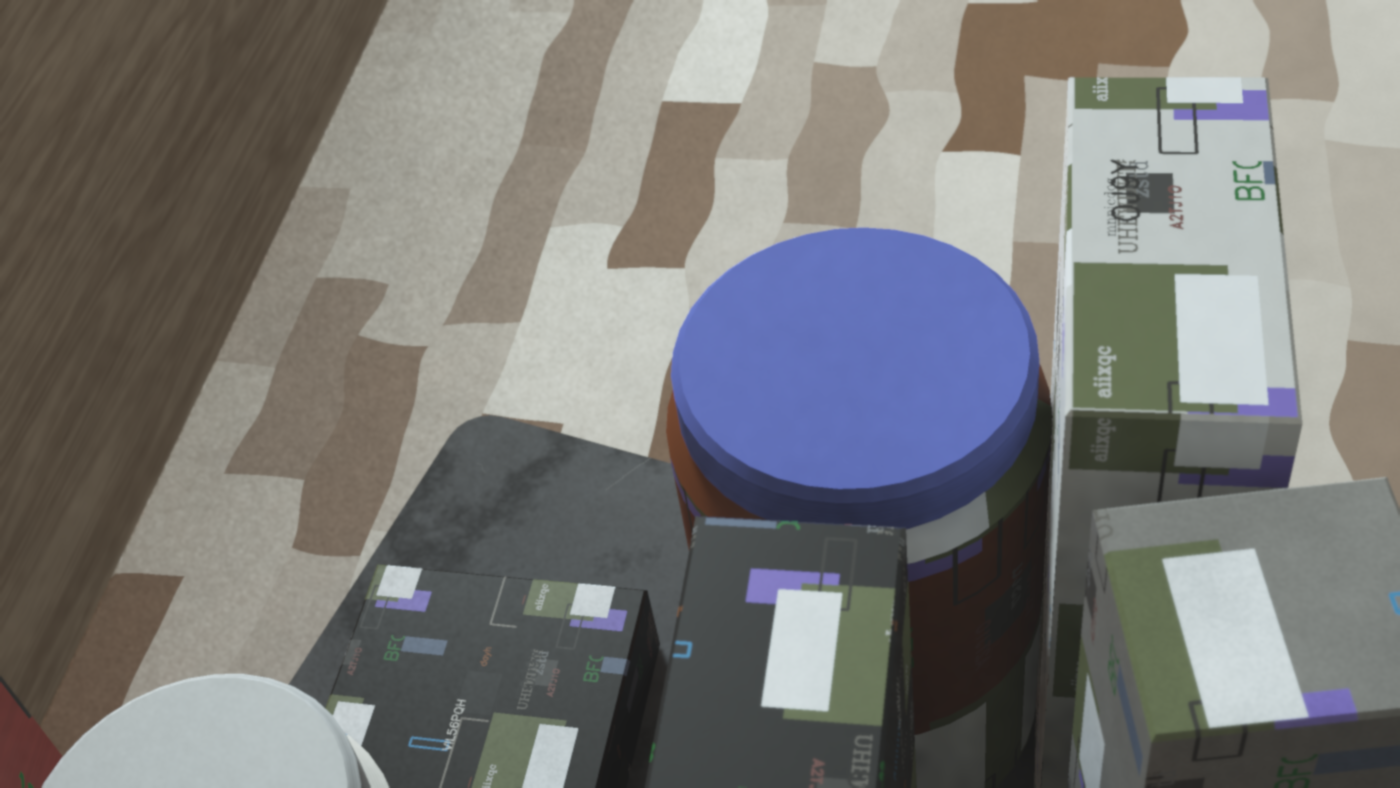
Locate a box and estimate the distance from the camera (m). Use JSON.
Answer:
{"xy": [1159, 332], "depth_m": 0.299}

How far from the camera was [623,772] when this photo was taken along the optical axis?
1.530ft

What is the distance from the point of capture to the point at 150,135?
3.626ft

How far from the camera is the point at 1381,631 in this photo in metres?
0.26

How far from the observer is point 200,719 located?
0.34 metres

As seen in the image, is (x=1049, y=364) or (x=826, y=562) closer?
(x=826, y=562)

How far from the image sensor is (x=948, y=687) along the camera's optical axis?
0.40 meters

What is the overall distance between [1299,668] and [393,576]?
29.1cm

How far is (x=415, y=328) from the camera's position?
591mm

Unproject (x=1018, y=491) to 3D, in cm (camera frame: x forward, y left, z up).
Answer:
(36.9, -6.6, -2.0)

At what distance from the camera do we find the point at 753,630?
0.951 feet

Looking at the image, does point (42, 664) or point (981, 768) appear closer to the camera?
point (981, 768)

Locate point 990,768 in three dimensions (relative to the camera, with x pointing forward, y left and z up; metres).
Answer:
(0.443, -0.072, -0.093)

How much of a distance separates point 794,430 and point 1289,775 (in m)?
0.13

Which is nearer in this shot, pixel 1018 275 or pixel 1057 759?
pixel 1057 759

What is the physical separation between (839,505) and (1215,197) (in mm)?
92

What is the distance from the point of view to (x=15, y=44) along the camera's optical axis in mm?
961

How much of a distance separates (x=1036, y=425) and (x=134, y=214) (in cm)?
83.7
